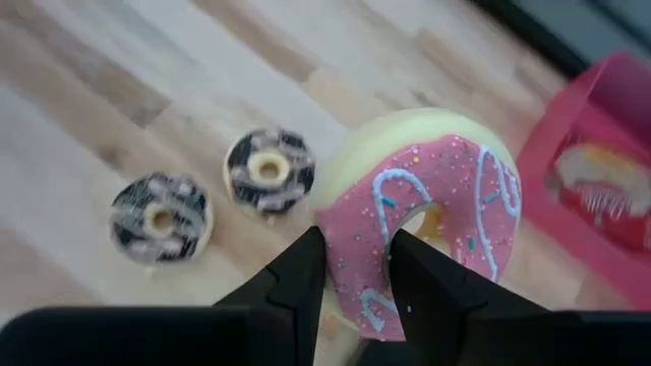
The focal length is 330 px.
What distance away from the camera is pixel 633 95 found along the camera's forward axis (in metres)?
0.355

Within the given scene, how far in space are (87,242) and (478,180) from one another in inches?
12.41

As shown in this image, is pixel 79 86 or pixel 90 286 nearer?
pixel 90 286

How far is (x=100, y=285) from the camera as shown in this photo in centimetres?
27.9

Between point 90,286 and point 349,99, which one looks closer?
point 90,286

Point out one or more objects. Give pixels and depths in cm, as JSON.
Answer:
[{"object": "pink-frosted donut", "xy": [427, 193], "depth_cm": 9.8}]

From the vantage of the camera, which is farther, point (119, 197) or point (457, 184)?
point (119, 197)

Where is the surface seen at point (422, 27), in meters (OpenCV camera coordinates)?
(0.111, -0.181, 0.379)

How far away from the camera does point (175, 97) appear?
1.045ft

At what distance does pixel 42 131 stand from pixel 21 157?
2.7 centimetres

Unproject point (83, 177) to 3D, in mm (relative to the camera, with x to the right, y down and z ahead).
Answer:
(-216, -7, 292)

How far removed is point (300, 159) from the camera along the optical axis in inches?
11.66

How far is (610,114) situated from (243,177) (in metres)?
0.423

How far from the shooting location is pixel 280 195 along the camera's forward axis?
0.944 feet

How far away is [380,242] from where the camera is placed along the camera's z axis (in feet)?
0.313

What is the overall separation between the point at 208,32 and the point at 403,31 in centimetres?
21.2

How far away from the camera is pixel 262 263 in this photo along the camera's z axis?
0.305 m

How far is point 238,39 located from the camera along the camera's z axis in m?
0.340
